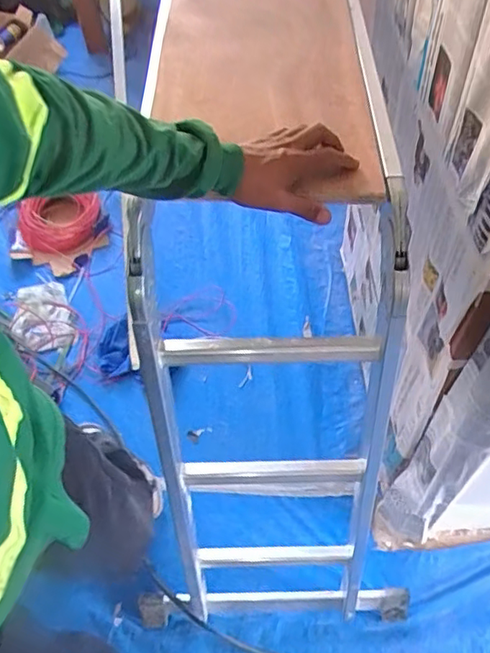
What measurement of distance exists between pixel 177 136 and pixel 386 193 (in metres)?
0.261

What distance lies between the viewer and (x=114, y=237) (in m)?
1.928

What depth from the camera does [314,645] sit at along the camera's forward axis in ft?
4.146

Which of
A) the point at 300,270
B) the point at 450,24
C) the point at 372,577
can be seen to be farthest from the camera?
the point at 300,270

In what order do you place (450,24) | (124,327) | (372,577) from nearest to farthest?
(450,24) → (372,577) → (124,327)

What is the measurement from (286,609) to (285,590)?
0.065 metres

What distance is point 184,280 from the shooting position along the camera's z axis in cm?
187.9

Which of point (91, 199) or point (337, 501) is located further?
point (91, 199)

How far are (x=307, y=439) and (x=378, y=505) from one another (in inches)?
10.46

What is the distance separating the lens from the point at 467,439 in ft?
2.996

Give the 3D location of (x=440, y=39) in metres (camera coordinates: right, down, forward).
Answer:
(0.282, -0.414, 0.804)

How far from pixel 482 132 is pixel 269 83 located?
0.298m

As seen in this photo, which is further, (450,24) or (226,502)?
(226,502)

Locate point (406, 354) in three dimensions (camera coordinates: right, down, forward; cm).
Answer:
(31.0, 5.3, 108.5)

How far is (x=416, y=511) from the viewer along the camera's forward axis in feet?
3.914

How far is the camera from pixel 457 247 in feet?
2.638

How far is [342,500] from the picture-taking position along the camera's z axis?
142.3 centimetres

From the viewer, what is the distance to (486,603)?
1.289 metres

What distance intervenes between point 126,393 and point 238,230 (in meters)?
0.655

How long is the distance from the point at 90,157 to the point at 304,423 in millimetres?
1161

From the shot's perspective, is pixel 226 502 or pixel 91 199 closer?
pixel 226 502

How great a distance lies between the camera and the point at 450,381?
36.50 inches

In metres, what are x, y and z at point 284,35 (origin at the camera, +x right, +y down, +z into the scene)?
(0.064, -0.472, 0.917)
